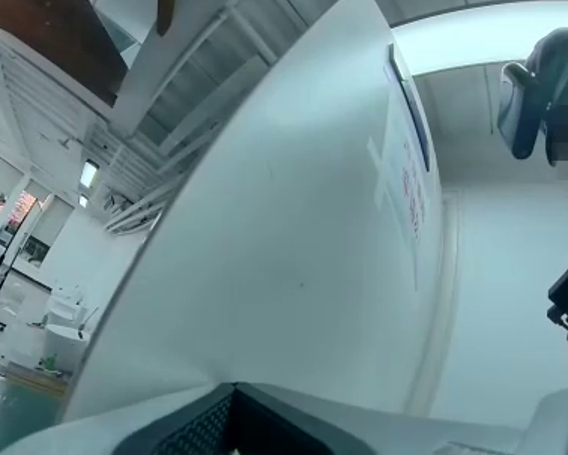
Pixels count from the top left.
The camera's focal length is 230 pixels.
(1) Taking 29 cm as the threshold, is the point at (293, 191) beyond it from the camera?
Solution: No.
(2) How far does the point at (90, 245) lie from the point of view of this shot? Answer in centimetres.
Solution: About 372.8 cm.
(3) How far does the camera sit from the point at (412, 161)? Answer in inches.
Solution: Somewhere near 15.6 in.
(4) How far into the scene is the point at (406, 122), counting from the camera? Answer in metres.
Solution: The camera is 0.397 m from the point at (406, 122).
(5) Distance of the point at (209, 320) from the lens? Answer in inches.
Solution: Roughly 3.4 in.
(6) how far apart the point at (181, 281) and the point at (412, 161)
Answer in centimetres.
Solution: My estimate is 43.8 cm.
